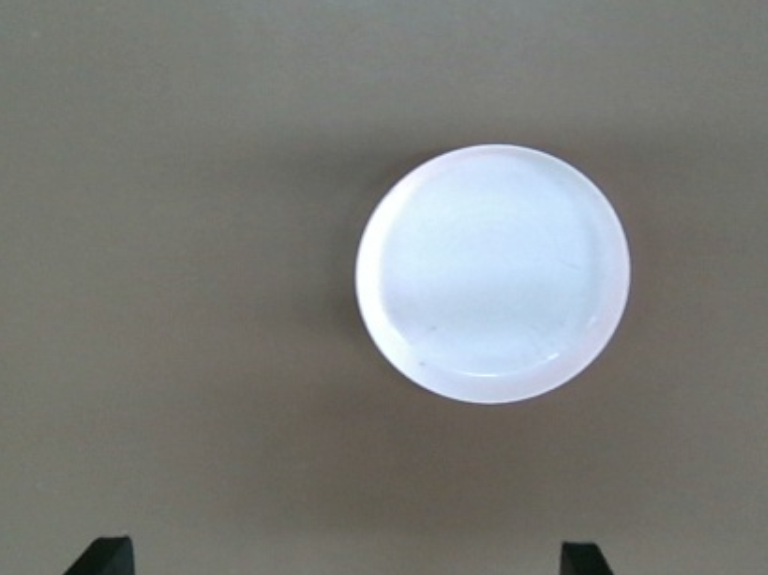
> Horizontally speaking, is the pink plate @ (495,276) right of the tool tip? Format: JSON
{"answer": true}
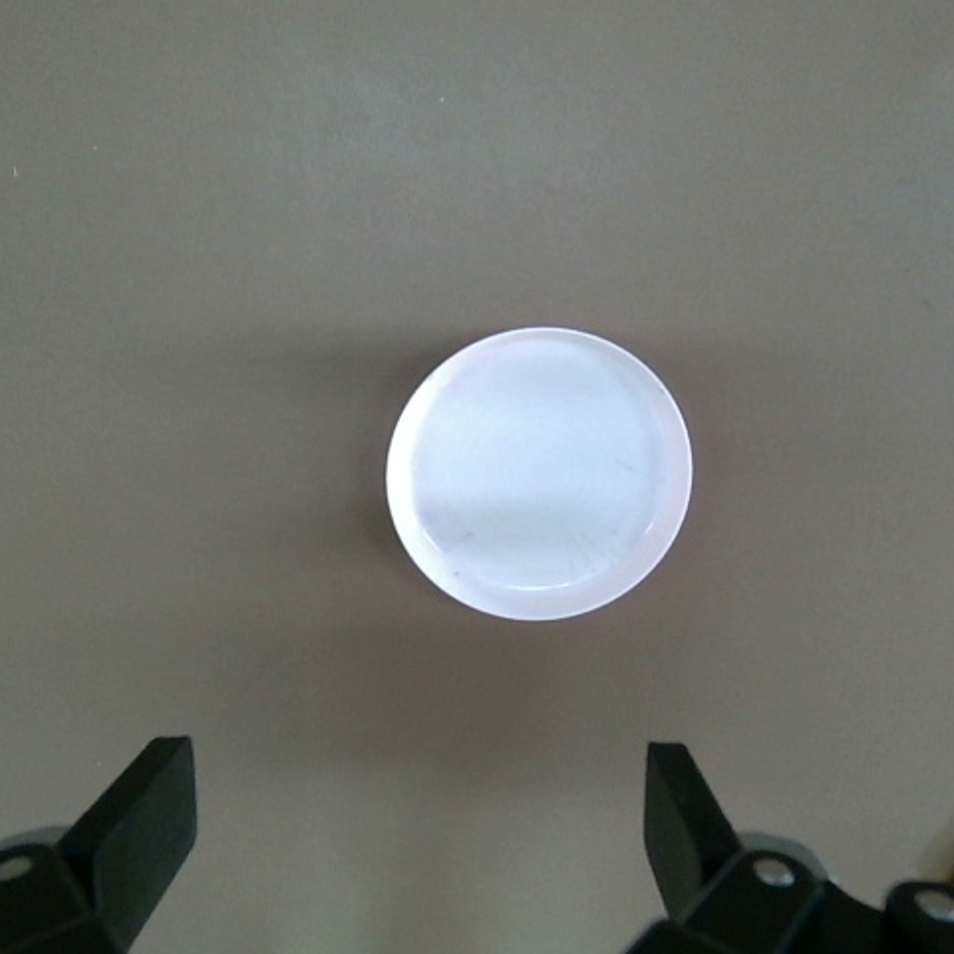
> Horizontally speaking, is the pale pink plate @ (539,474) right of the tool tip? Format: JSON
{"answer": true}
